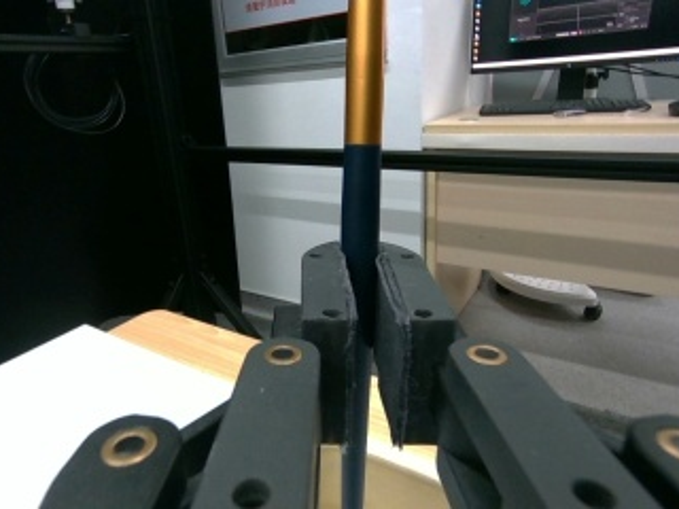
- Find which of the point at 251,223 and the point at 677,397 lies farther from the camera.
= point at 251,223
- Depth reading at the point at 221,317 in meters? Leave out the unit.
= 1.60
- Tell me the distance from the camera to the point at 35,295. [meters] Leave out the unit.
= 1.22
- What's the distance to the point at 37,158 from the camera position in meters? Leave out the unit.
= 1.18
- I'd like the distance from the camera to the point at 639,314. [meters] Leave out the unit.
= 1.71
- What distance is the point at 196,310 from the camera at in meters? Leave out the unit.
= 1.53
